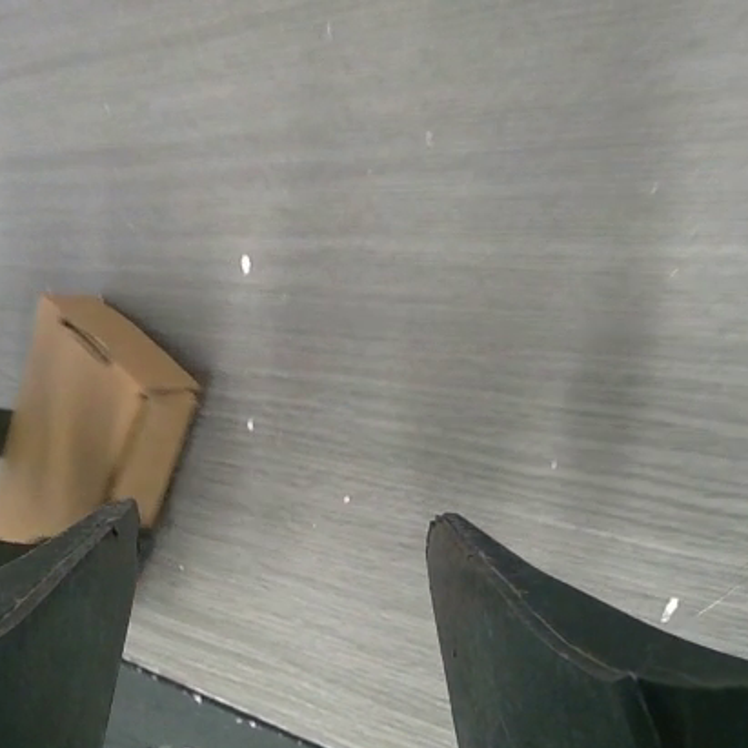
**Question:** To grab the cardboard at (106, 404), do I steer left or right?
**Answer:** left

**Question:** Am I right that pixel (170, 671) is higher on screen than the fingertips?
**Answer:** no

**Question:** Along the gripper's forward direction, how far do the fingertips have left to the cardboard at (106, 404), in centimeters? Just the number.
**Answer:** 9.9

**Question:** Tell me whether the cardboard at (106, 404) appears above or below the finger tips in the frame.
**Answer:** above

